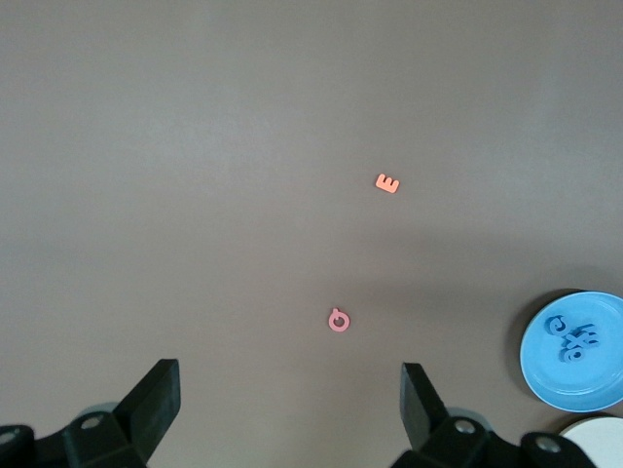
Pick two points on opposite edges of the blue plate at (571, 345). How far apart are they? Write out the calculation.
Physical size ≈ 19.1 cm
Edges: (571, 294), (571, 410)
Size in the image = 410 − 294 = 116 px
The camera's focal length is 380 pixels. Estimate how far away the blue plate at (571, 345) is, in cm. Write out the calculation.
Distance from the camera = focal length × physical size / size in the image = 380 × 19.1 / 116 = 62.6 cm
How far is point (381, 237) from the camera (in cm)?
59.4
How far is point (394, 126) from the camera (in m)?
0.570
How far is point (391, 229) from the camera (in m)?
0.592
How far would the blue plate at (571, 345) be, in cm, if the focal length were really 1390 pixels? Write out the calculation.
Distance from the camera = focal length × physical size / size in the image = 1390 × 19.1 / 116 = 228.9 cm
